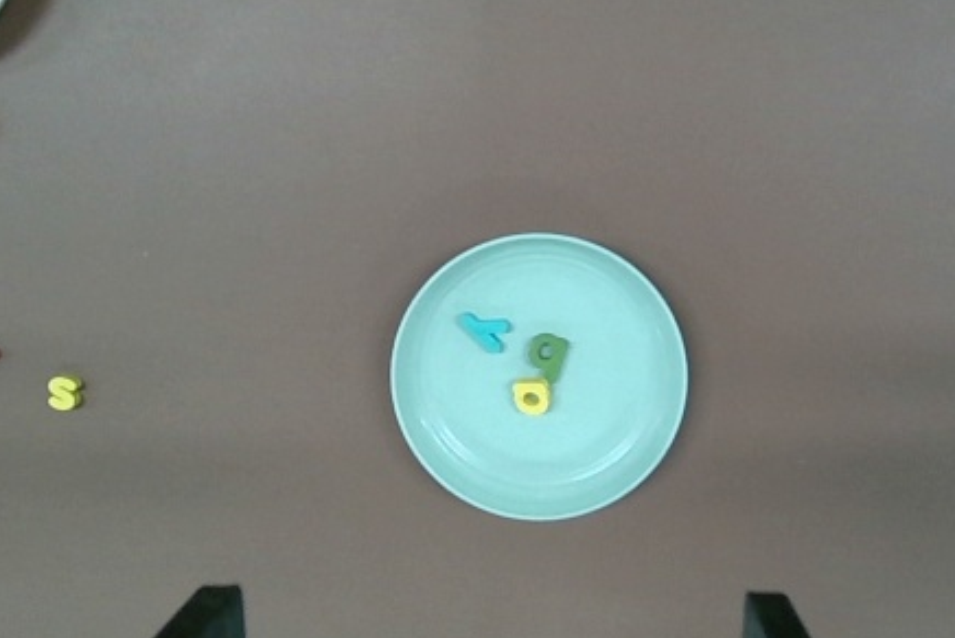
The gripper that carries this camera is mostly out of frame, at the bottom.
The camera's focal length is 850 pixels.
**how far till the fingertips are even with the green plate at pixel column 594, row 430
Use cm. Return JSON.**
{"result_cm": 42.1}

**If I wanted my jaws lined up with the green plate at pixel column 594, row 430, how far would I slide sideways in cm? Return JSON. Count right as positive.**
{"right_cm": 4.1}

